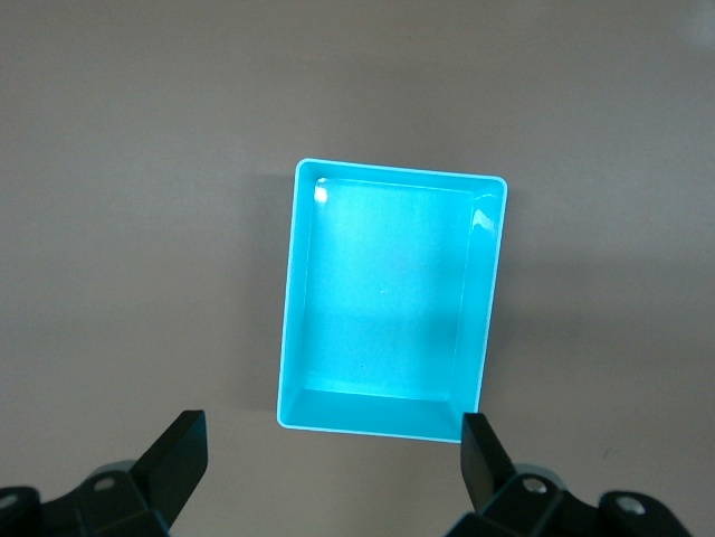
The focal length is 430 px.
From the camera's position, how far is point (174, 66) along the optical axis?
0.565 metres

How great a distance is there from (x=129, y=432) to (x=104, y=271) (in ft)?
0.777

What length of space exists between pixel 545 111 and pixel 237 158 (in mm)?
419

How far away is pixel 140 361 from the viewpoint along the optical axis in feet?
2.011

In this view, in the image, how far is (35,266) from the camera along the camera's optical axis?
59.4 cm

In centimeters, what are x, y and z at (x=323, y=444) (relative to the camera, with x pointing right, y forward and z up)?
(-5.5, 63.2, -25.1)

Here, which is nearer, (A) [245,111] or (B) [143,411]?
(A) [245,111]

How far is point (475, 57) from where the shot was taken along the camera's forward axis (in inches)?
22.40

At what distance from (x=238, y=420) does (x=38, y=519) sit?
1.825ft

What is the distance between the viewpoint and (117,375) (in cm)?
61.5

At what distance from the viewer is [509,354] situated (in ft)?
2.032

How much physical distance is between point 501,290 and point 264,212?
13.63 inches

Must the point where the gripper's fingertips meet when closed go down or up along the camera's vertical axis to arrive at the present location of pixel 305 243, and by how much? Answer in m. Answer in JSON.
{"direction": "up", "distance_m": 0.102}

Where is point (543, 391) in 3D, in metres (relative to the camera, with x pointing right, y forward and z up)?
(0.265, 0.627, -0.171)

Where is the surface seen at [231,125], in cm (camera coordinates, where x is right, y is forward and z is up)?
(-17.2, 57.5, 19.6)

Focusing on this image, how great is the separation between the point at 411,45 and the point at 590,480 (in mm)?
676

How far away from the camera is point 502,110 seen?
577mm

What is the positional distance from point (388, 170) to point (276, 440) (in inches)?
16.32

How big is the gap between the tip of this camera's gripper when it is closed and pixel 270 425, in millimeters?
504

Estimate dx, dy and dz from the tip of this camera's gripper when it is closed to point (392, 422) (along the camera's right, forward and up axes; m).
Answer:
(0.051, 0.392, -0.129)

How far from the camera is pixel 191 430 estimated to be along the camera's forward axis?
0.139m

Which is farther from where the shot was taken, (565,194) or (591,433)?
(591,433)

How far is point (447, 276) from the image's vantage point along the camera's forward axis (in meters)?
0.604

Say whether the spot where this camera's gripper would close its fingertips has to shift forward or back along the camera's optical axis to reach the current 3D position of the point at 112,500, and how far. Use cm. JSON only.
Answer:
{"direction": "back", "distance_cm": 6.3}

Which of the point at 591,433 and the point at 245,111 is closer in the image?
the point at 245,111
